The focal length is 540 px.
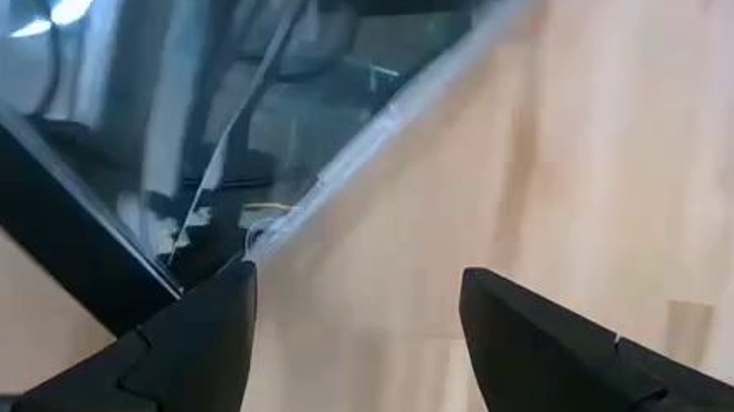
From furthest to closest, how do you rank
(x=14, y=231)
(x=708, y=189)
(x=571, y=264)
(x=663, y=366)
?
1. (x=708, y=189)
2. (x=571, y=264)
3. (x=14, y=231)
4. (x=663, y=366)

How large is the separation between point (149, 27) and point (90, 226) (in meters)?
0.041

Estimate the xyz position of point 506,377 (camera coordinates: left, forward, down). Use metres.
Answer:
(-0.022, 0.090, 0.028)

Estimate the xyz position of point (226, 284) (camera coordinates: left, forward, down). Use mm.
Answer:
(24, 91, 13)

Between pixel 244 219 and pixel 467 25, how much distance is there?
3.25 inches

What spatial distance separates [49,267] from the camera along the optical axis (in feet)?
0.310

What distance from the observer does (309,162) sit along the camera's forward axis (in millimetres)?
125

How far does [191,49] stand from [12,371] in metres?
0.071

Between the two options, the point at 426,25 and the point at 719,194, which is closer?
the point at 426,25

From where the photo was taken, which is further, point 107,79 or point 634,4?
point 634,4

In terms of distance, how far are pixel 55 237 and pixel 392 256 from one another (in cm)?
7.9

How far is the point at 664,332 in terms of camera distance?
213 mm

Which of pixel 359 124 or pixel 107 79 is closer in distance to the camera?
pixel 107 79

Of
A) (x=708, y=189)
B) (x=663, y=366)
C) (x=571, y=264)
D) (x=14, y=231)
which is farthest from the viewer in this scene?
(x=708, y=189)

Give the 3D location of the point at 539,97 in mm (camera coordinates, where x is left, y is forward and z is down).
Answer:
(-52, 169, -33)

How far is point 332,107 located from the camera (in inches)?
5.02

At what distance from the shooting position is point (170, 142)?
0.349ft

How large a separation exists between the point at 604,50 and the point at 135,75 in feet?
0.496

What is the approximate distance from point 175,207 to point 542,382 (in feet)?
0.243

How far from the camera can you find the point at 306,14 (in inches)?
4.81

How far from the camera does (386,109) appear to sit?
0.136 meters

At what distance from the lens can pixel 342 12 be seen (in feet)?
0.418

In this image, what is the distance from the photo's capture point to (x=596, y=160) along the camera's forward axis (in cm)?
18.5
